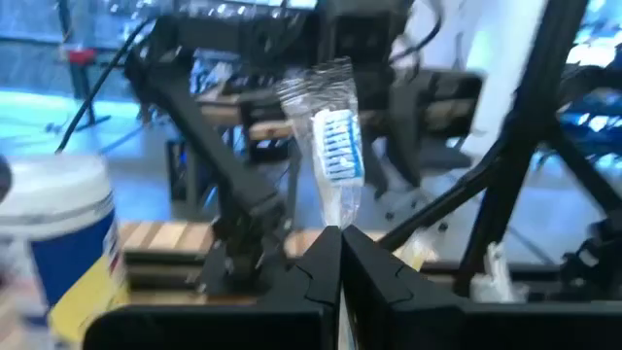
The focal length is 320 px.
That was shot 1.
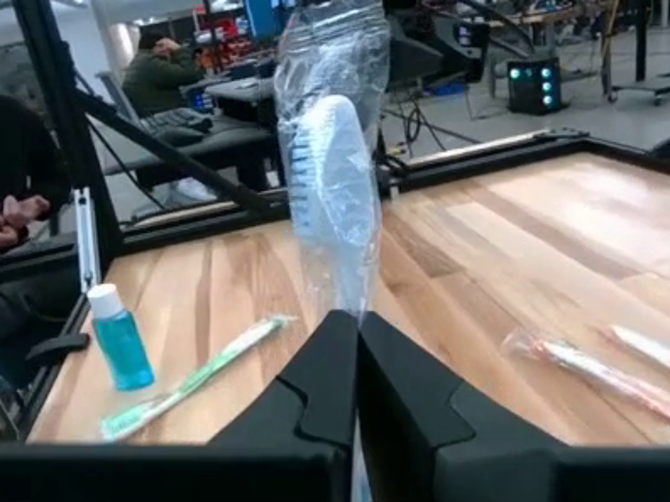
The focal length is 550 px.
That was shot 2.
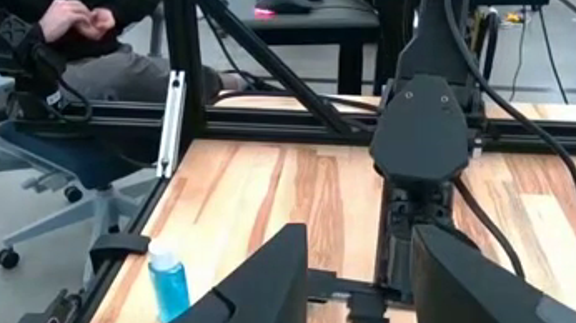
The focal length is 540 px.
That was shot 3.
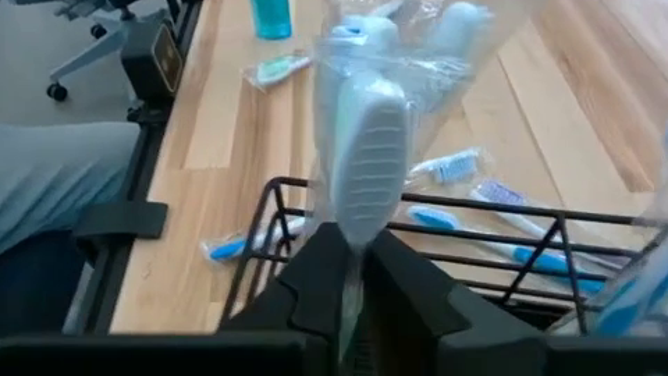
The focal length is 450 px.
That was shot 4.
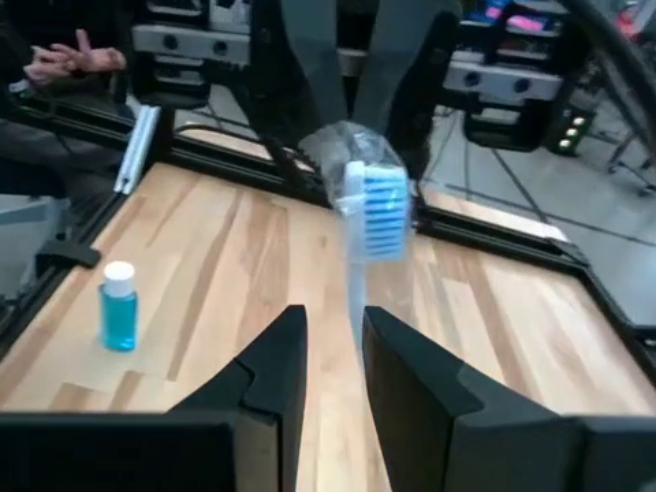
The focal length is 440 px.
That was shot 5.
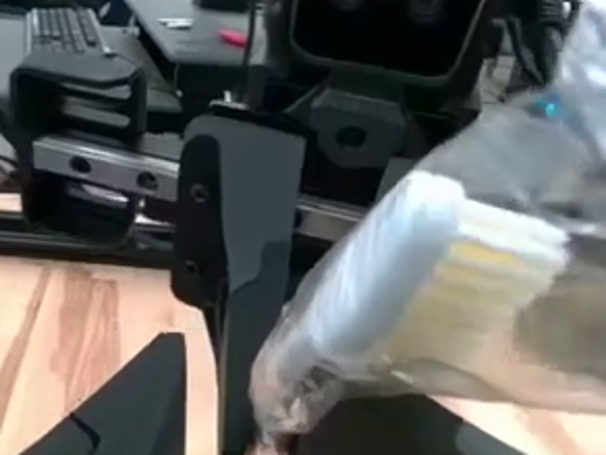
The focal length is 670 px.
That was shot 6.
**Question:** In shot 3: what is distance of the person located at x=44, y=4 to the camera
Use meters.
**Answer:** 1.46

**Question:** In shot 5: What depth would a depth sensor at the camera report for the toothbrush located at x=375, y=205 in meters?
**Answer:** 0.12

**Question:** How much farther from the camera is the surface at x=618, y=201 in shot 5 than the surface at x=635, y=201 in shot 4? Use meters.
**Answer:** 4.06

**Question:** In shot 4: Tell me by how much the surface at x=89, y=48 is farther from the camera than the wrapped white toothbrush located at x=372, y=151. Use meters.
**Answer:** 1.59

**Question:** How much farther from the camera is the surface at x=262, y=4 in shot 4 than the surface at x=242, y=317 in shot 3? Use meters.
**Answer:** 0.32

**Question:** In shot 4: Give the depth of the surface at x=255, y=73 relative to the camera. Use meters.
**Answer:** 0.37

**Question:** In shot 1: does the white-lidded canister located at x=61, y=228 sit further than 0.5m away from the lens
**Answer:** No

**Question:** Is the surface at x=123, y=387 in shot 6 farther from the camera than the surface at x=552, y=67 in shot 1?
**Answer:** No

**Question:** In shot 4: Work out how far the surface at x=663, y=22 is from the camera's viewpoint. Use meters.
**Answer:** 0.41

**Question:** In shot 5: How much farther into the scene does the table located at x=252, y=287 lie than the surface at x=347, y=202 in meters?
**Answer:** 0.40

